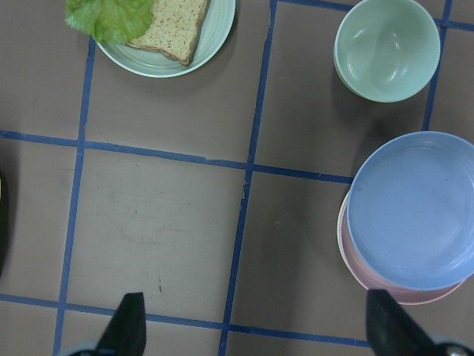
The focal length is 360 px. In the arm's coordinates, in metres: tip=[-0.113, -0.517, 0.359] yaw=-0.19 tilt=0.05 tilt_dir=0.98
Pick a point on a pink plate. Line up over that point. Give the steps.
Pink plate: at (365, 275)
Spot straight below the gripper: (229, 192)
Gap right in the image ≈ 0.193 m
Gap up in the image ≈ -0.122 m
Image right, in the arm's axes = (cos(yaw), sin(yaw)) = (cos(-0.19), sin(-0.19)) = (0.982, -0.189)
Image up, in the arm's axes = (-sin(yaw), cos(yaw)) = (0.189, 0.982)
Move = gap right × image right + gap up × image up = 0.193 × (0.982, -0.189) + (-0.122) × (0.189, 0.982) = (0.166, -0.156) m
Target = tip + move = (-0.113, -0.517) + (0.166, -0.156) = (0.053, -0.673) m
Length of the move = √(0.166² + (-0.156)²) = 0.228 m
Lined up already (within 0.02 m)? 0.228 ≥ 0.02, so no
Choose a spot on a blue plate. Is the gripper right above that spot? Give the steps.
Blue plate: at (410, 206)
Spot straight below the gripper: (229, 192)
Gap right in the image ≈ 0.261 m
Gap up in the image ≈ -0.024 m
Image right, in the arm's axes = (cos(yaw), sin(yaw)) = (cos(-0.19), sin(-0.19)) = (0.982, -0.189)
Image up, in the arm's axes = (-sin(yaw), cos(yaw)) = (0.189, 0.982)
Move = gap right × image right + gap up × image up = 0.261 × (0.982, -0.189) + (-0.024) × (0.189, 0.982) = (0.252, -0.073) m
Target = tip + move = (-0.113, -0.517) + (0.252, -0.073) = (0.139, -0.590) m
Length of the move = √(0.252² + (-0.073)²) = 0.262 m
Lined up (within 0.02 m)? 0.262 ≥ 0.02, so no
